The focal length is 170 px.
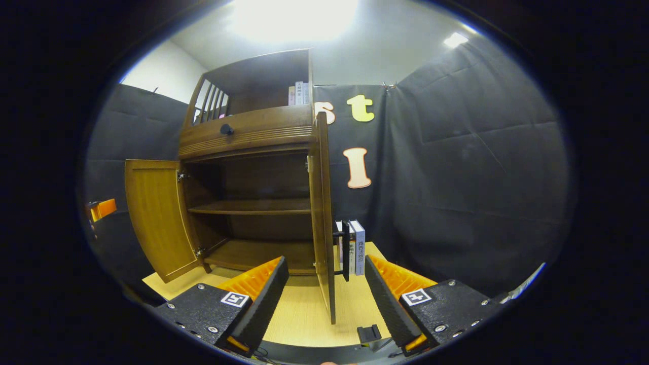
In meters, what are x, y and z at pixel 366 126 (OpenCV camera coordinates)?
(0.315, -0.521, 1.137)

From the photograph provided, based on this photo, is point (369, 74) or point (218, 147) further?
point (369, 74)

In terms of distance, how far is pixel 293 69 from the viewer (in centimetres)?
58.1

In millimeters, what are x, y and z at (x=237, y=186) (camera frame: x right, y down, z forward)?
(-468, 2, 770)

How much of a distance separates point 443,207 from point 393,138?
650 mm

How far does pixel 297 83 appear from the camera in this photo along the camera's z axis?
692 millimetres

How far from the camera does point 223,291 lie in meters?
0.064

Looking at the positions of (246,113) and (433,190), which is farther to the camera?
(433,190)

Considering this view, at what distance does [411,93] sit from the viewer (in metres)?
0.806

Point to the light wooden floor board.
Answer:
[299,314]

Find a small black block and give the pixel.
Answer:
(368, 333)

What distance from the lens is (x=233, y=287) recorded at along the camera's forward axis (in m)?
0.079

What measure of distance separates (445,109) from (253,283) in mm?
993

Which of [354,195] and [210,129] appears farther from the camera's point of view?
[354,195]

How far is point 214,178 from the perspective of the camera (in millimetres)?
689

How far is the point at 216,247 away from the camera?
619mm

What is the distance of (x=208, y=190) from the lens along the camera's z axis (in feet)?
2.065

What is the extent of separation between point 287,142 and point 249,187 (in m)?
0.451

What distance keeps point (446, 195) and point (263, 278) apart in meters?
0.816
